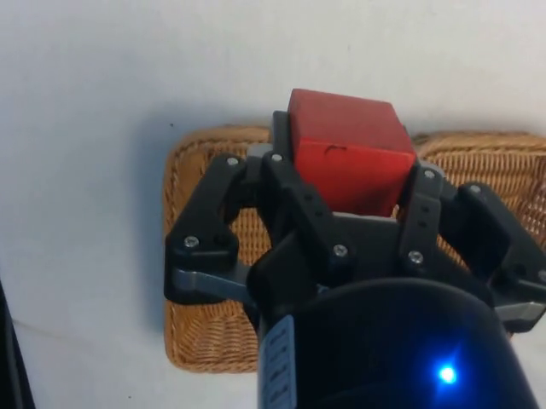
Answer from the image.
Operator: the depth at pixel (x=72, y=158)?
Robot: 47.3 centimetres
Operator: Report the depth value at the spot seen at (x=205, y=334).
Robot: 58.8 centimetres
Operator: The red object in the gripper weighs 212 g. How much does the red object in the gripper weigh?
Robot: 212 g
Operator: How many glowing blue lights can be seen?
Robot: One
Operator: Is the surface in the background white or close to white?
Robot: Yes, the surface in the background is whitish.
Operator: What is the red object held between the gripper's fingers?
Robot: A red cube
